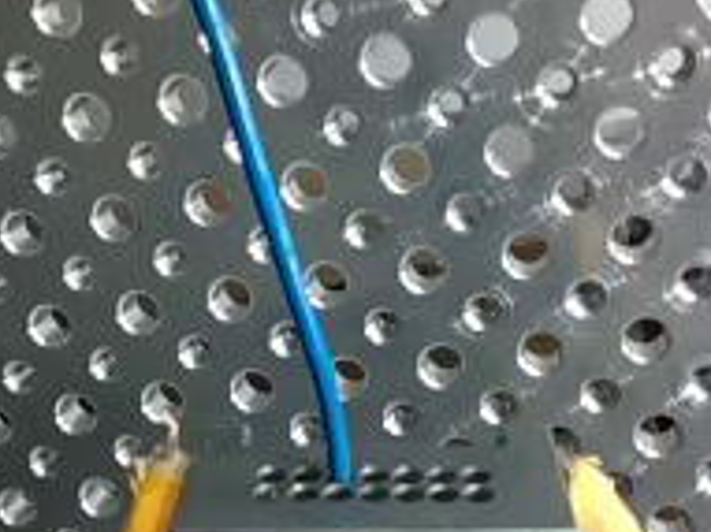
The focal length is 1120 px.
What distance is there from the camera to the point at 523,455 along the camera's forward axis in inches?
4.70

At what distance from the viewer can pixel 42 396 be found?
240 mm

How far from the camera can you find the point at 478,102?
0.689 ft

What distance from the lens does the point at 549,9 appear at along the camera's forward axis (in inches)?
8.03

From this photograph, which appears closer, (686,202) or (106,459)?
(686,202)

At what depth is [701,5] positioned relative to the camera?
20.0cm

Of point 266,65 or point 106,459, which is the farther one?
point 106,459

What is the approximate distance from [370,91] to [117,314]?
7.0cm

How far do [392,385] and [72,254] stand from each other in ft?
0.232

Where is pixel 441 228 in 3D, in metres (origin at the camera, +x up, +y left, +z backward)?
(0.007, -0.017, -0.217)

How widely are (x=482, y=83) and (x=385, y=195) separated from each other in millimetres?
28

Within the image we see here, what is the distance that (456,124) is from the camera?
212 mm

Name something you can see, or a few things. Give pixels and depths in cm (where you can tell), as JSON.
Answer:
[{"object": "connector", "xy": [374, 526], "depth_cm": 10.9}, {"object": "blue cable", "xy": [258, 176]}]

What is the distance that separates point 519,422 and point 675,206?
5.2 centimetres

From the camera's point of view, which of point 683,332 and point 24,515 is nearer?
point 683,332

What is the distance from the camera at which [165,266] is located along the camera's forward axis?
0.752 ft

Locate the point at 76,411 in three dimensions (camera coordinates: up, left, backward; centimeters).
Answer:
(-3.2, 6.1, -24.2)

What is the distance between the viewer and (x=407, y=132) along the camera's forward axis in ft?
0.701
